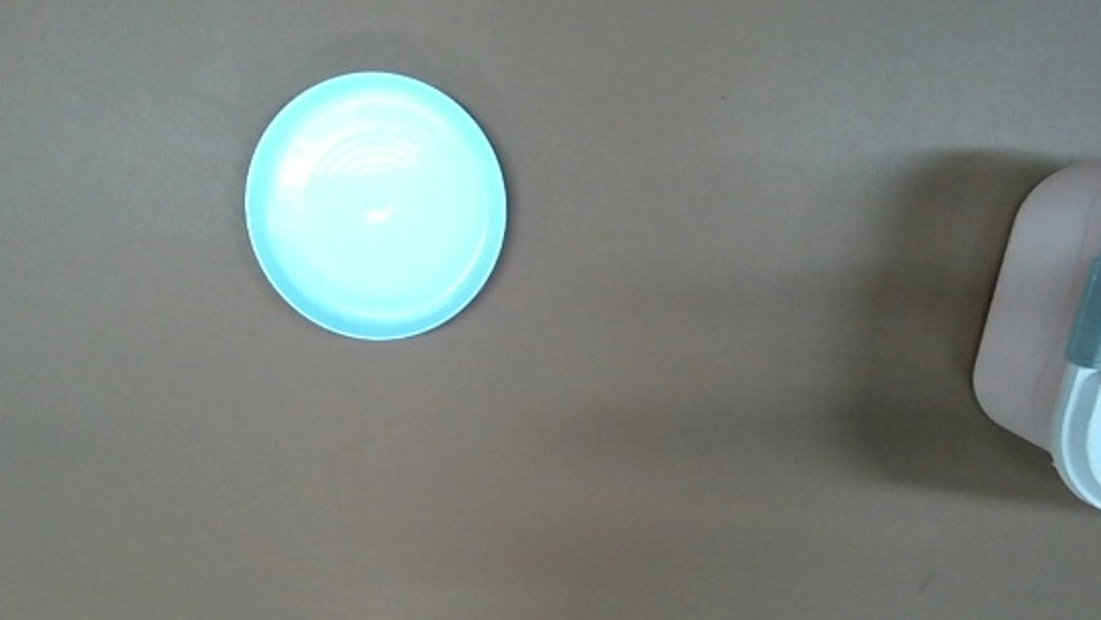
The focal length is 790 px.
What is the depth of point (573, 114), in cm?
56.1
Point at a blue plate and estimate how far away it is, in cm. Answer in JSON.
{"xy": [375, 179], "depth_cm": 56.7}
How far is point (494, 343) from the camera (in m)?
0.598
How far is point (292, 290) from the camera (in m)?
0.579
